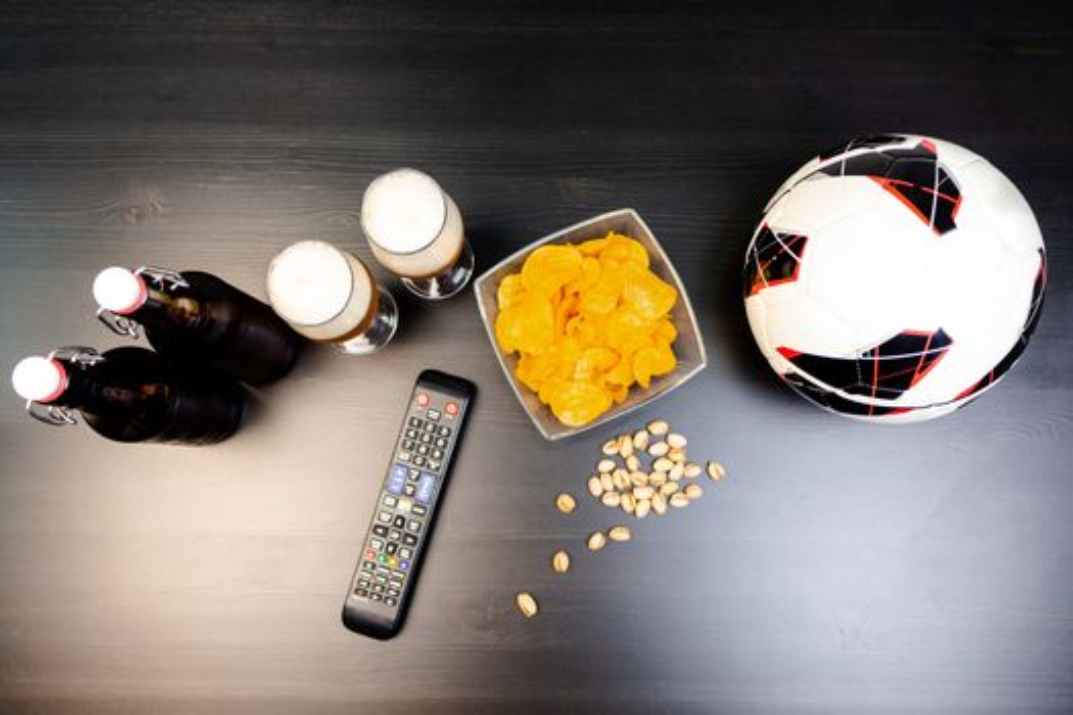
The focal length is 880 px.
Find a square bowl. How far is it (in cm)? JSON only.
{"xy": [677, 315], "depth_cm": 68.0}
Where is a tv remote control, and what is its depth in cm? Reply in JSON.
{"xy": [407, 505], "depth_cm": 70.8}
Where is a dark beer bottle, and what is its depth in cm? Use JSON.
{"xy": [129, 395], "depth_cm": 63.1}
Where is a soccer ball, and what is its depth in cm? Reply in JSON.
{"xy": [894, 278], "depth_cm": 56.3}
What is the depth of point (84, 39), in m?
0.769
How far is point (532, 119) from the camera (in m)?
0.751
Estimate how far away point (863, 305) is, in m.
0.569
